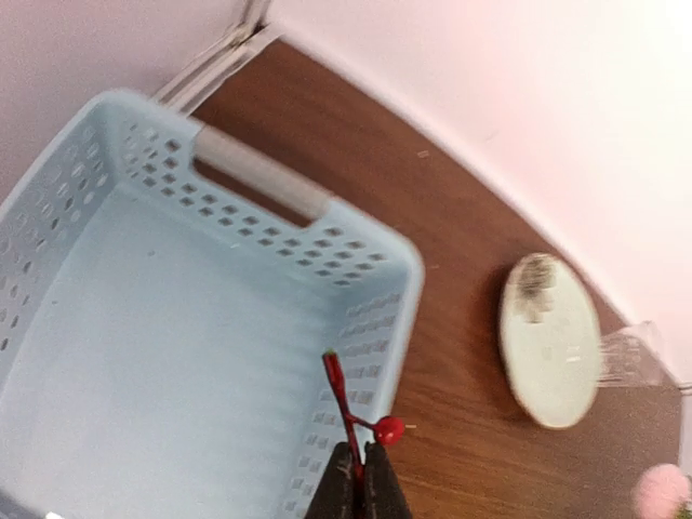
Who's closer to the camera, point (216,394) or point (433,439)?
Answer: point (216,394)
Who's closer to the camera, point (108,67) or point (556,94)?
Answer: point (108,67)
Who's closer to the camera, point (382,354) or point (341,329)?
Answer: point (382,354)
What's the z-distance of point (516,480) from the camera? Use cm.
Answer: 30 centimeters
